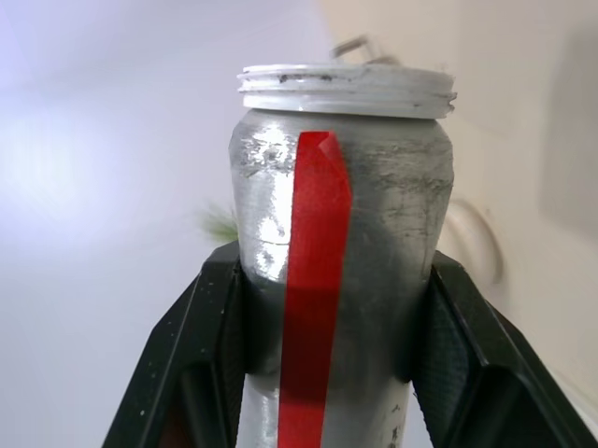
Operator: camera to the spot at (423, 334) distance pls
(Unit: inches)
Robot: 3.0 inches.
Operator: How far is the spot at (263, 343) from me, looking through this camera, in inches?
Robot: 3.0 inches.
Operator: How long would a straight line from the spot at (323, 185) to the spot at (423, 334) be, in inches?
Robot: 1.6 inches.
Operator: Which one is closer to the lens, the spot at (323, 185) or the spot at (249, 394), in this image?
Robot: The spot at (323, 185).
